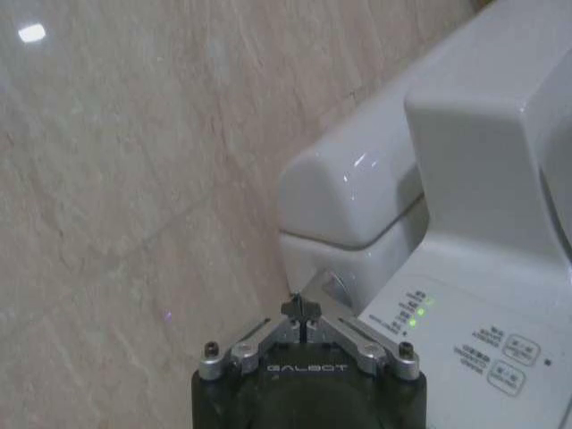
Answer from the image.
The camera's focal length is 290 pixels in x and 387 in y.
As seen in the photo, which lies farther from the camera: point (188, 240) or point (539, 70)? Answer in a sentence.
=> Measured from the camera, the farther of point (188, 240) and point (539, 70) is point (188, 240).
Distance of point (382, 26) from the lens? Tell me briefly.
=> The camera sees point (382, 26) at a depth of 41.3 cm.
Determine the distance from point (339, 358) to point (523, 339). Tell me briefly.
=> As the crow flies, point (339, 358) to point (523, 339) is 8.8 cm.
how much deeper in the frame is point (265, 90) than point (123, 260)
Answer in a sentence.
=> Along the viewing axis, point (265, 90) lies beyond point (123, 260) by 5.4 cm.
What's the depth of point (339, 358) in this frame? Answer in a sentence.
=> The estimated depth of point (339, 358) from the camera is 13.4 cm.
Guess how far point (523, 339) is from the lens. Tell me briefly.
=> Point (523, 339) is at a depth of 13.7 cm.
